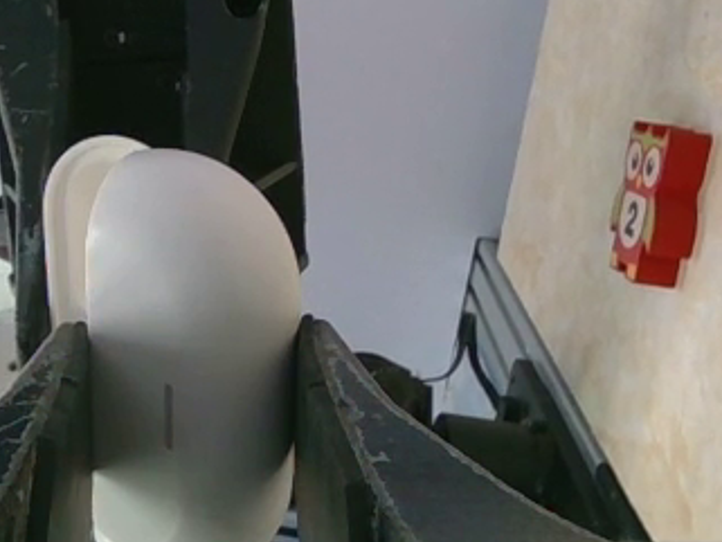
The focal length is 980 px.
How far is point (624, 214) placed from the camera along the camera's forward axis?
472mm

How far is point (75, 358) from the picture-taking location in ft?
0.398

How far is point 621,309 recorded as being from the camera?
510mm

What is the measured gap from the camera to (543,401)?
23.37 inches

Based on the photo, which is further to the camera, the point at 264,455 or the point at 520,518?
the point at 264,455

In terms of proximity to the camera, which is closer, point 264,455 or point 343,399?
point 343,399

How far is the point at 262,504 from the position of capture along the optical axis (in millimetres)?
137

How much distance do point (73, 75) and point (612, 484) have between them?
36.9cm

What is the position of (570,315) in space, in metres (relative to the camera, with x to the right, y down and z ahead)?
(0.120, 0.025, 0.594)

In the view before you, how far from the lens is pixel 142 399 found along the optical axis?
0.129m

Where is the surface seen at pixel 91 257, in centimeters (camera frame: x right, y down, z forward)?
(-3.7, -0.2, 13.1)

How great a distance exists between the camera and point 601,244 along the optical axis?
1.806 feet

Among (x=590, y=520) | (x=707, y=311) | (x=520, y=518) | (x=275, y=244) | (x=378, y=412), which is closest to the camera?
(x=520, y=518)

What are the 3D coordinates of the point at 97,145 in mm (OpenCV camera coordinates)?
(-43, -21, 155)

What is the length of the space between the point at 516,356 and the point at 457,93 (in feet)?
0.774

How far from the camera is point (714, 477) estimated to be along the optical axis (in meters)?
0.397

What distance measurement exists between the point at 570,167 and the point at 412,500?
0.564 m

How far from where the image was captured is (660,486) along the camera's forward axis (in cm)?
44.4

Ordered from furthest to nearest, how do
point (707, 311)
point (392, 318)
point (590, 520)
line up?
point (392, 318), point (590, 520), point (707, 311)

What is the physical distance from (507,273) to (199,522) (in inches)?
24.90

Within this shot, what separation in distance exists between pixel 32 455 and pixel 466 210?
0.757 metres

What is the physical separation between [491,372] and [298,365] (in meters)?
0.629

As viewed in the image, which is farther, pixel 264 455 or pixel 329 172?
pixel 329 172
